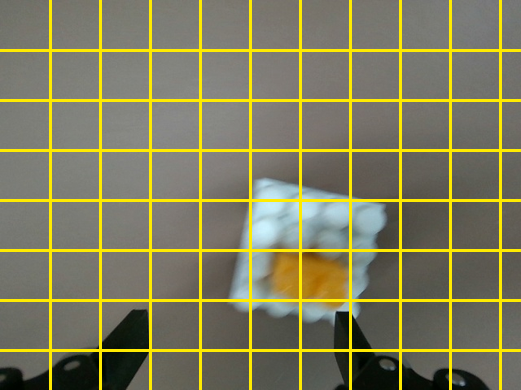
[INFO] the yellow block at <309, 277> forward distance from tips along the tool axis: 116 mm
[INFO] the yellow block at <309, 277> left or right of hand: Right
